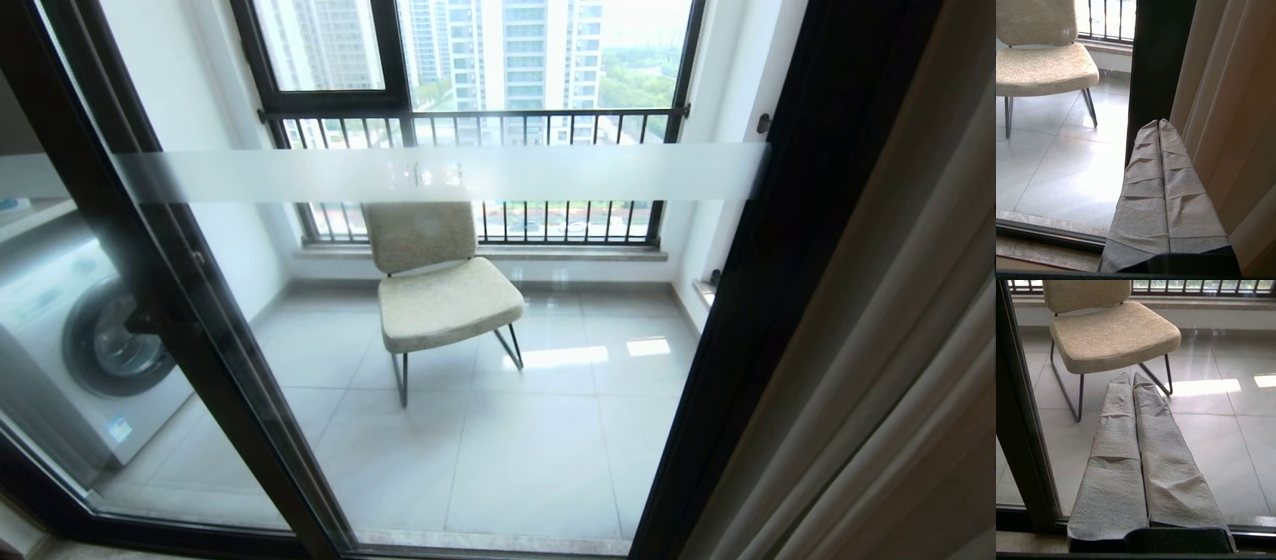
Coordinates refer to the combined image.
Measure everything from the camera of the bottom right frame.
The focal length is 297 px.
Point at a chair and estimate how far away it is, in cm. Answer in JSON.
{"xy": [1106, 320], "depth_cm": 162.5}
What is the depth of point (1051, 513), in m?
1.050
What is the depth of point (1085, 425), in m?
1.568
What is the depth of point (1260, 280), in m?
2.015
